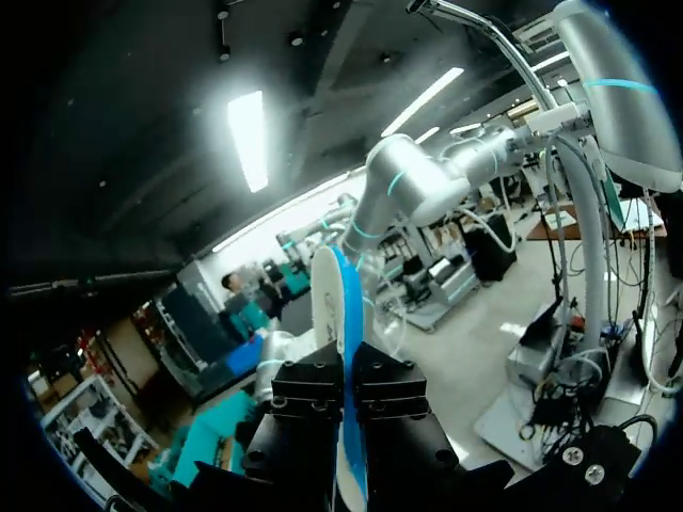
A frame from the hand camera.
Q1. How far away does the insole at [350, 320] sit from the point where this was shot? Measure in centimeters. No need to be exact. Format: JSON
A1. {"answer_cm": 10}

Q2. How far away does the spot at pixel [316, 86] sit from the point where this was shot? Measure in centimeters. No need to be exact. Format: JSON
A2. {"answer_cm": 185}

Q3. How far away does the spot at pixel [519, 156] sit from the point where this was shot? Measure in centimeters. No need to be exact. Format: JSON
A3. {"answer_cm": 43}

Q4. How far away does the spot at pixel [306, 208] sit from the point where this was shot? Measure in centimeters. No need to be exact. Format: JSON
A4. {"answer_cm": 459}

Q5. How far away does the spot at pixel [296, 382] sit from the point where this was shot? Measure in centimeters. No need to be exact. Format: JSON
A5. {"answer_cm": 7}

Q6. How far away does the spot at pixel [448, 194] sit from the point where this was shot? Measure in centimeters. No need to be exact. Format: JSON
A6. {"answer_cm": 36}

